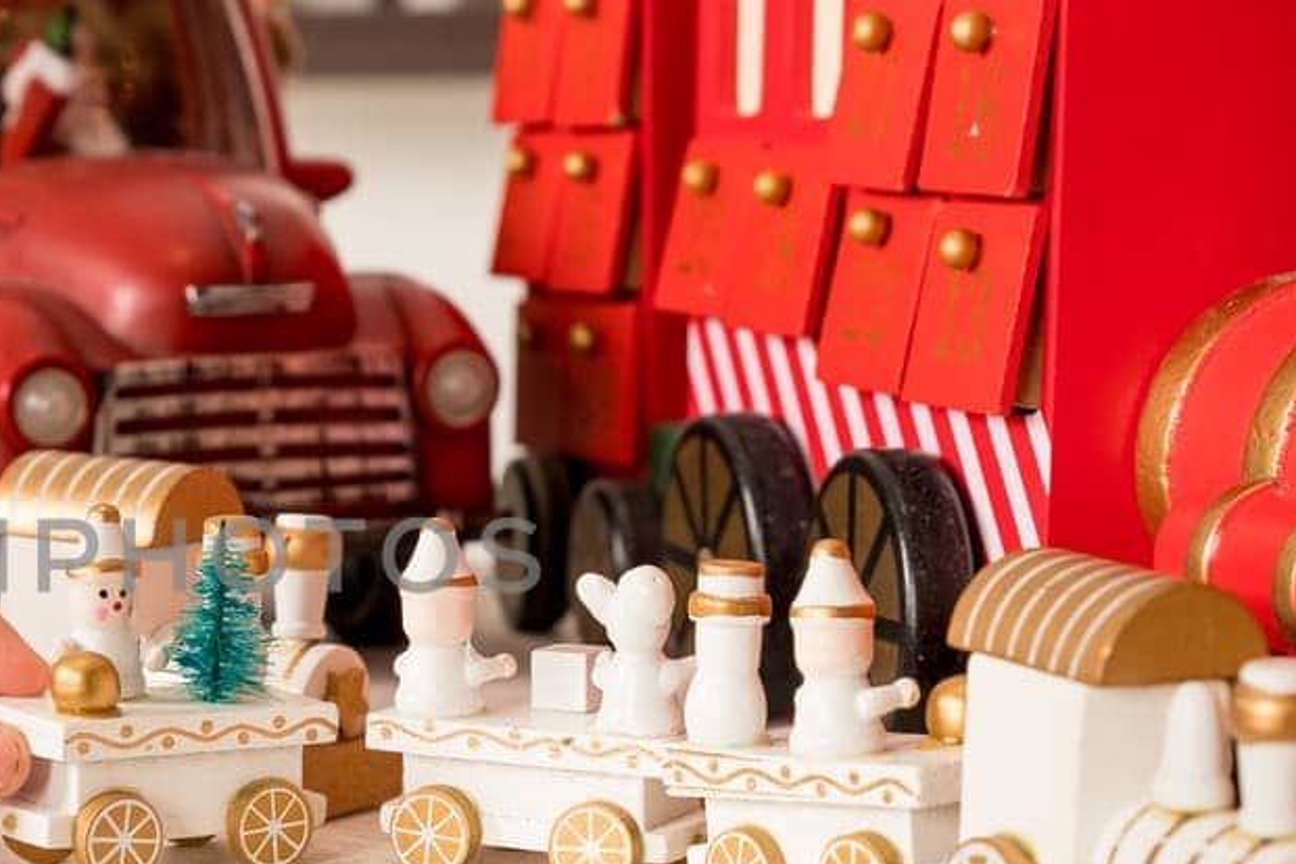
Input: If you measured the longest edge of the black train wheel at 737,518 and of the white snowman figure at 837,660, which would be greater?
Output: I think the black train wheel.
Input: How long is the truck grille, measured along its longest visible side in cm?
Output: close to 6.5 centimeters
